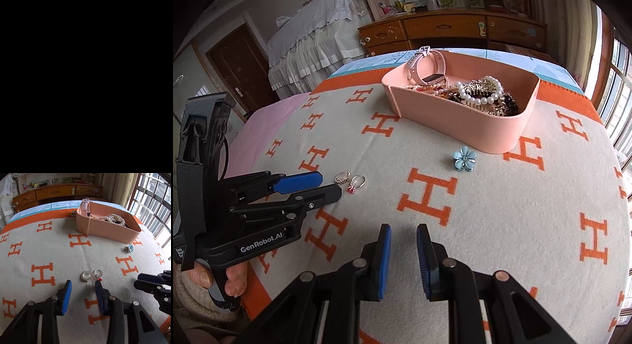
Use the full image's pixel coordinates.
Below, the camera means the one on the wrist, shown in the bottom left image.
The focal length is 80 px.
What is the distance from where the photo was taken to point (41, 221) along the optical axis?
217mm

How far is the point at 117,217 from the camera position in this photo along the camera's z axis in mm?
227

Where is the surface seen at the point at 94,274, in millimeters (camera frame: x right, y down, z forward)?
(17, 29, 139)

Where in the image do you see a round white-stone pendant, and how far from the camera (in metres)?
[86, 276], 0.136 metres

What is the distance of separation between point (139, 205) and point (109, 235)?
2.678 feet

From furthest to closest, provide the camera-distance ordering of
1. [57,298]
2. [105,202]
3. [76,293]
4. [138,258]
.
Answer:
1. [105,202]
2. [138,258]
3. [76,293]
4. [57,298]

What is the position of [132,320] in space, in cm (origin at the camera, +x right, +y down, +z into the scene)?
(4.3, 5.5, 4.7)

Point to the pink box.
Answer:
[109, 231]

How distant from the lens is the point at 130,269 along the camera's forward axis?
154 millimetres

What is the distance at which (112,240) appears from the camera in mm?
195

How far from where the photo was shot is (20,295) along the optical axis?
9.9cm

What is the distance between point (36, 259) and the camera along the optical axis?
0.467 ft

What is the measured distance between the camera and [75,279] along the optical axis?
132 millimetres

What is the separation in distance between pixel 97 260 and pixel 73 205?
296 millimetres

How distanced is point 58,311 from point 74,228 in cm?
19.4

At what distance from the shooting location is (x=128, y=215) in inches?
9.06

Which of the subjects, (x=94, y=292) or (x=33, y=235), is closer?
(x=94, y=292)

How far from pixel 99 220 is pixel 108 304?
0.155 metres

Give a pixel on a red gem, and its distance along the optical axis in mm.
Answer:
(99, 274), 141 mm

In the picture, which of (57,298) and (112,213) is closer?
(57,298)

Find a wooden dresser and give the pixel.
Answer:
(56, 194)
